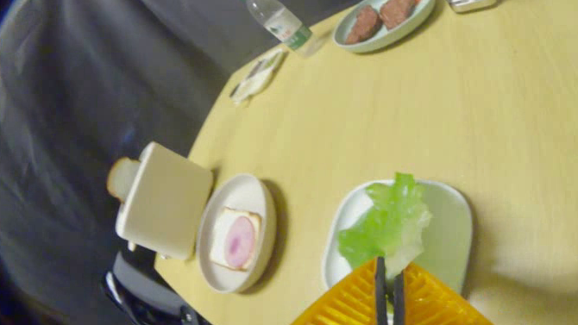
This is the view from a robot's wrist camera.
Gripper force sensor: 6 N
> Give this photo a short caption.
Sandwich ingredients on a wooden table
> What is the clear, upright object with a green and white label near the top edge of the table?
Bottle
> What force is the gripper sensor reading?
The gripper force sensor reads 6 N.
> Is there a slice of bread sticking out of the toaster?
Yes, a slice of bread is poking out of the toaster.
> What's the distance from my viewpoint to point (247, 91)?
Roughly 72.3 centimeters
